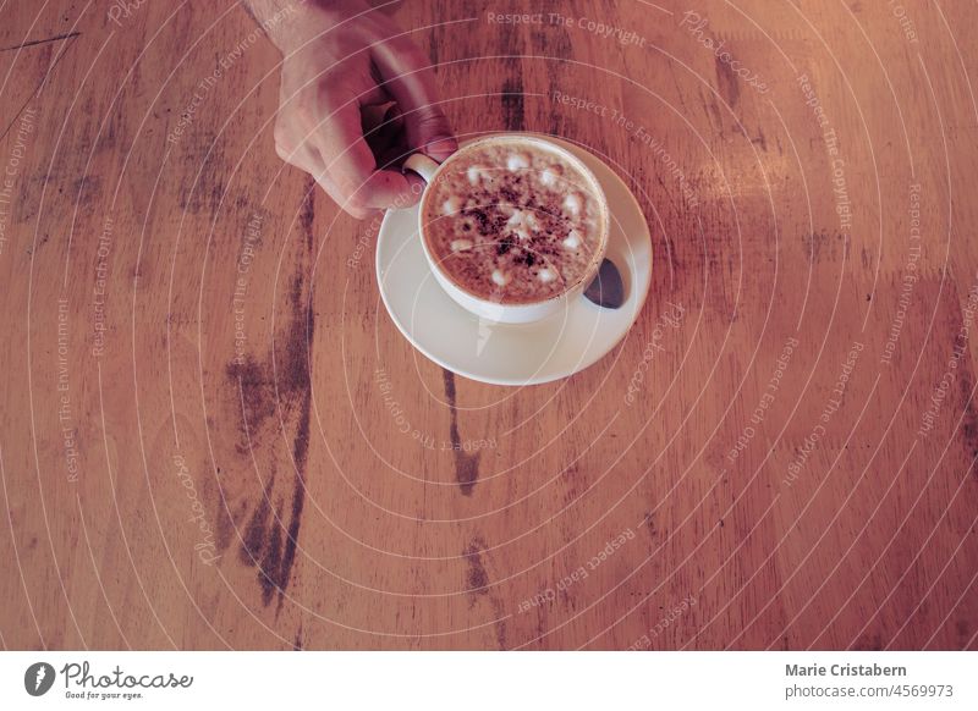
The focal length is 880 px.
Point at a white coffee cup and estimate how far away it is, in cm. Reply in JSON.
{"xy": [515, 308], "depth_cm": 44.6}
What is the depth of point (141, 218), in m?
0.522
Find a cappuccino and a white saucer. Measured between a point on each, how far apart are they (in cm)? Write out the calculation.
Cappuccino: at (515, 220), depth ~ 47.6 cm
White saucer: at (514, 341), depth ~ 47.4 cm
Difference in the image plane ~ 6.5 cm
Depth difference = 47.6 - 47.4 = 0.2 cm
Distance = sqrt(difference in the image plane**2 + depth difference**2) = sqrt(6.5**2 + 0.2**2) = 6.5 cm
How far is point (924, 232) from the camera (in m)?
0.517
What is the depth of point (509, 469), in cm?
49.2
